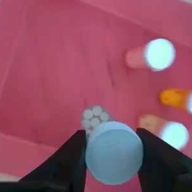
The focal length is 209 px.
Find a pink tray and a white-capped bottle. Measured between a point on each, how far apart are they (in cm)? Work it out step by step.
Pink tray: pixel (37, 75), depth ≈ 23.6 cm
White-capped bottle: pixel (113, 153), depth ≈ 9.1 cm
Difference across the image ≈ 8.2 cm
Depth difference = 23.6 − 9.1 = 14.5 cm
Total distance = √(difference across the image² + depth difference²) = √(8.2² + 14.5²) = 16.7 cm
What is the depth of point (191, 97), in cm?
20.7
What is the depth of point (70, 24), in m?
0.237
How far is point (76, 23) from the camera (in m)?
0.238
